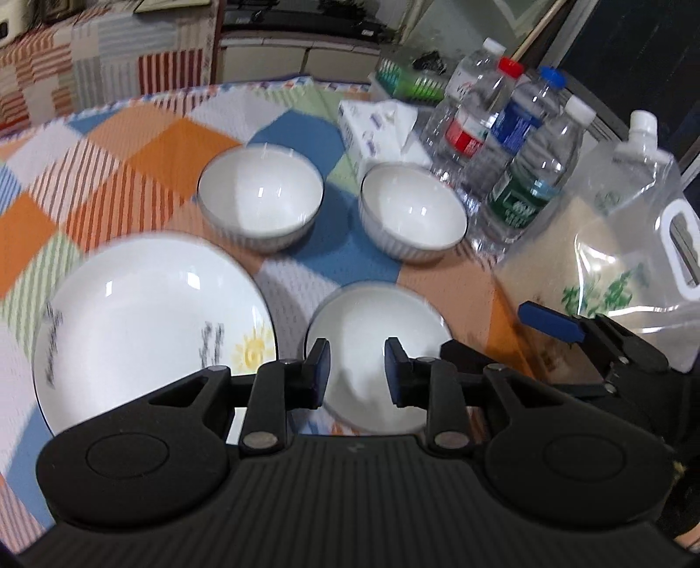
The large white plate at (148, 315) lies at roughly 23 cm from the camera.
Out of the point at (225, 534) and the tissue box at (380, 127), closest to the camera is the point at (225, 534).
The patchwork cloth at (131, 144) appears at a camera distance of 34 cm.
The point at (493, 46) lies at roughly 34 cm from the camera.
